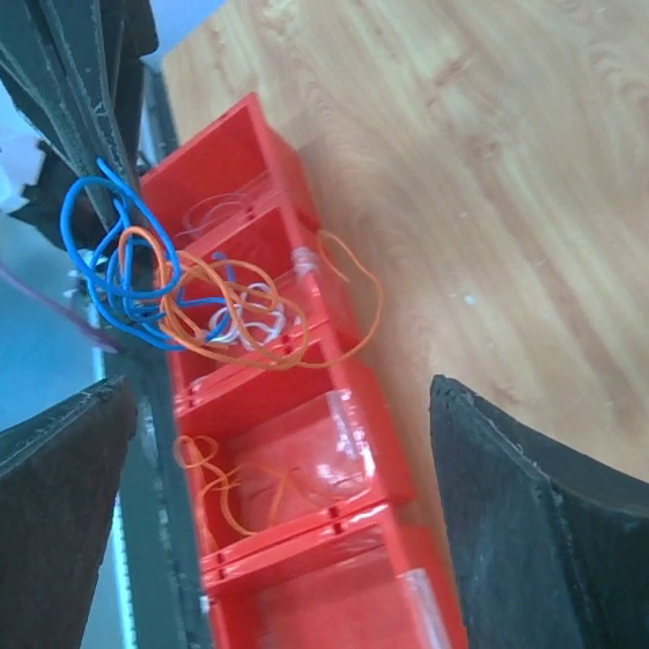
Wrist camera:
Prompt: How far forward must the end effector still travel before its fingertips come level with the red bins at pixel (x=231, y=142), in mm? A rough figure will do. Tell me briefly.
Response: Estimated 383 mm.

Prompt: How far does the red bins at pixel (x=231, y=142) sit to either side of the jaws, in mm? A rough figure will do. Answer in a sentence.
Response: That's 57 mm to the left.

